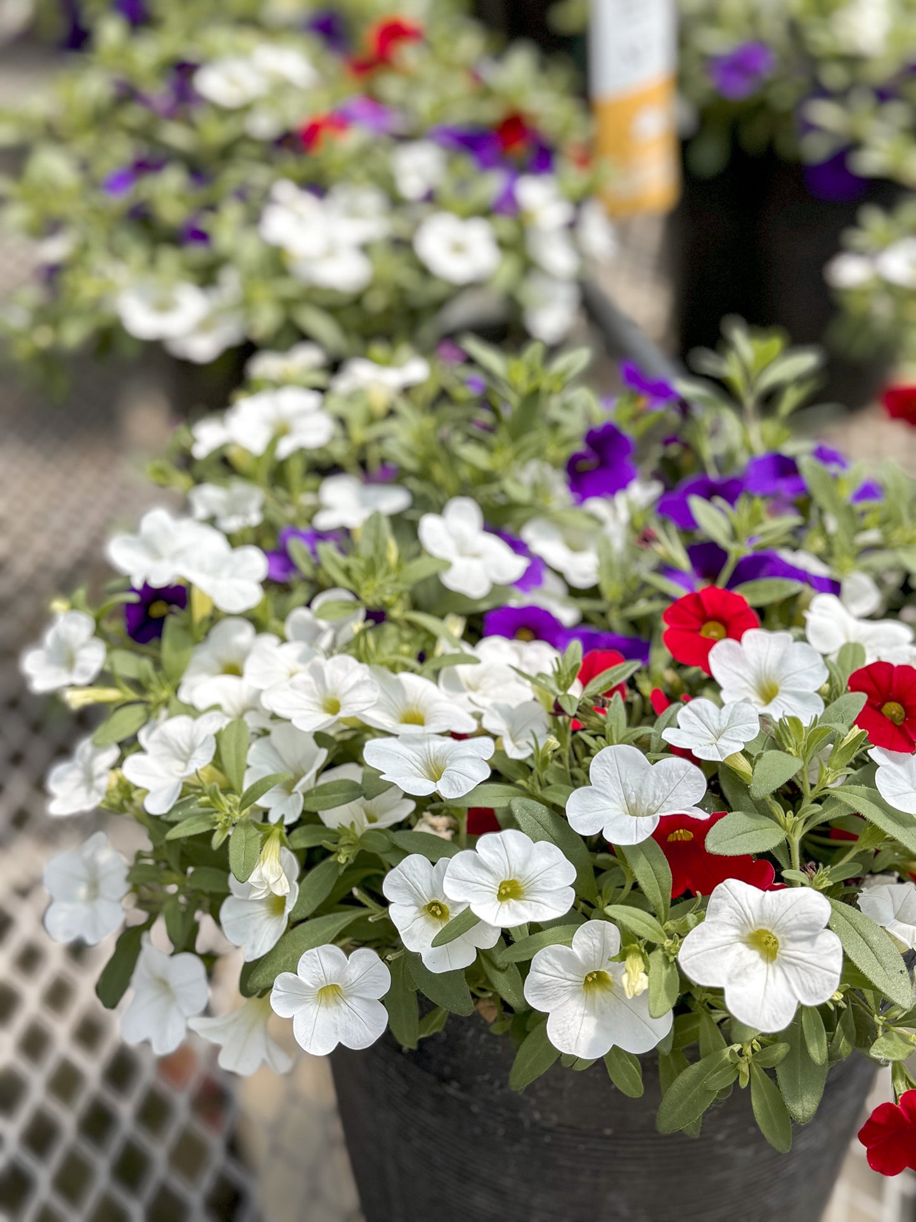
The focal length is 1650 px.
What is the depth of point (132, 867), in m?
0.412
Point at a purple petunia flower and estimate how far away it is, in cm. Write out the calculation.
Location: (701, 489)
Edges: (658, 512), (741, 479)
Apparent size = √((741 − 658)² + (512 − 479)²) = 89 px
Physical size ≈ 2.6 cm
Depth = focal length × physical size ÷ apparent size = 1650 × 2.6 ÷ 89 = 48.2 cm
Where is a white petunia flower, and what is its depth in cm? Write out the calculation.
Location: (765, 952)
Edges: (689, 933), (839, 971)
Apparent size = √((839 − 689)² + (971 − 933)²) = 155 px
Physical size ≈ 3.2 cm
Depth = focal length × physical size ÷ apparent size = 1650 × 3.2 ÷ 155 = 34.1 cm
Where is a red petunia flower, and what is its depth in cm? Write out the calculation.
Location: (701, 862)
Edges: (652, 834), (768, 887)
Apparent size = √((768 − 652)² + (887 − 834)²) = 128 px
Physical size ≈ 2.9 cm
Depth = focal length × physical size ÷ apparent size = 1650 × 2.9 ÷ 128 = 37.4 cm
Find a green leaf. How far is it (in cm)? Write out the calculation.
Location: (295, 950)
Edges: (239, 987), (364, 908)
Apparent size = √((364 − 239)² + (987 − 908)²) = 148 px
Physical size ≈ 3.4 cm
Depth = focal length × physical size ÷ apparent size = 1650 × 3.4 ÷ 148 = 37.9 cm
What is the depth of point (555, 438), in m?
0.504
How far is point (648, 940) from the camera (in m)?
0.358
